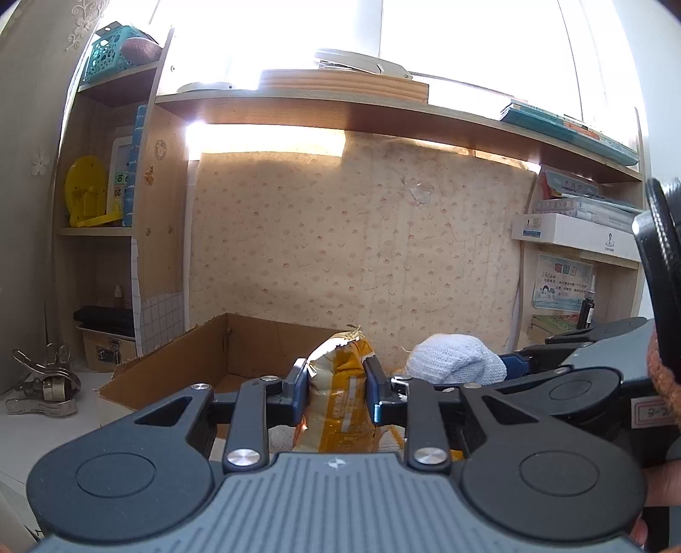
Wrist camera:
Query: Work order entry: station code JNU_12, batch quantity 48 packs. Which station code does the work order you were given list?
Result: Station code JNU_12
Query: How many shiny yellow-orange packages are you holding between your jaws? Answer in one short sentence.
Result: I am holding one shiny yellow-orange package.
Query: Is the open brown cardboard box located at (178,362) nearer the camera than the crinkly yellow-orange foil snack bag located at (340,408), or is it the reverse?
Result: the crinkly yellow-orange foil snack bag
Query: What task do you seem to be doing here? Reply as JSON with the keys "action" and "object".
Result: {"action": "picking up or packing an item at a cardboard box", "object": "shiny yellow-orange foil package"}
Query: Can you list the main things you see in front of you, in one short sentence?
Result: I see a cardboard box, a shiny yellow-orange package, a white knitted item, a metal clamp-like object, and wooden shelves holding various things.
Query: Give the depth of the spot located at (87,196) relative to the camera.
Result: 0.400 meters
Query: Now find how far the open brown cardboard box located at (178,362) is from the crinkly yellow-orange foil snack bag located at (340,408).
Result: 0.335 meters
